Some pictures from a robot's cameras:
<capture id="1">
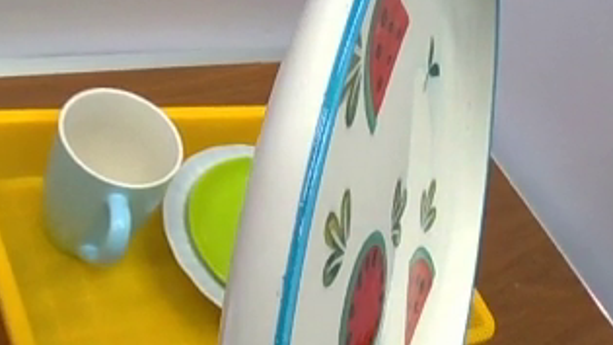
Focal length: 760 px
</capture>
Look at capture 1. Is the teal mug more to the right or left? left
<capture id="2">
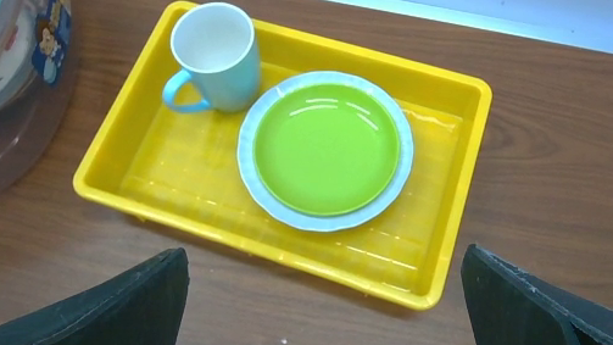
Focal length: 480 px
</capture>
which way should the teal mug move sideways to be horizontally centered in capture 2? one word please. right
